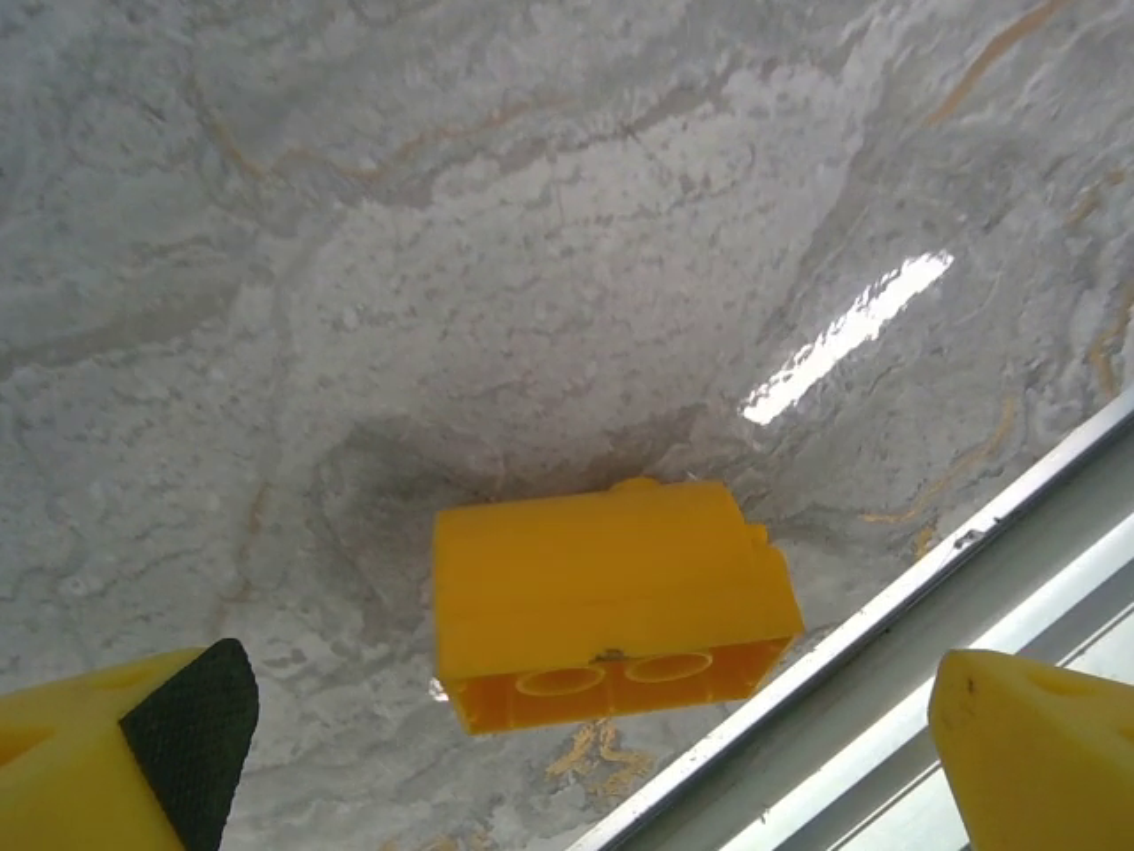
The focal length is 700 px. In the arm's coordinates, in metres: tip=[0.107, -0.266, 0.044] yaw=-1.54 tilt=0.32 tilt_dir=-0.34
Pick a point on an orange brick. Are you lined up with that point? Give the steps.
Orange brick: pixel (612, 603)
Spot straight below the gripper: (578, 659)
Gap right in the picture ≈ 0.003 m
Gap up in the picture ≈ 0.012 m
Picture right, in the arm's axes = (cos(yaw), sin(yaw)) = (cos(-1.54), sin(-1.54)) = (0.031, -1.000)
Picture up, in the arm's axes = (-sin(yaw), cos(yaw)) = (1.000, 0.031)
Move = gap right × picture right + gap up × picture up = 0.003 × (0.031, -1.000) + 0.012 × (1.000, 0.031) = (0.012, -0.003) m
Goal = tip + move = (0.107, -0.266) + (0.012, -0.003) = (0.119, -0.269) m
Distance to move = √(0.012² + (-0.003)²) = 0.012 m
Lined up (within 0.02 m)? 0.012 < 0.02, so yes
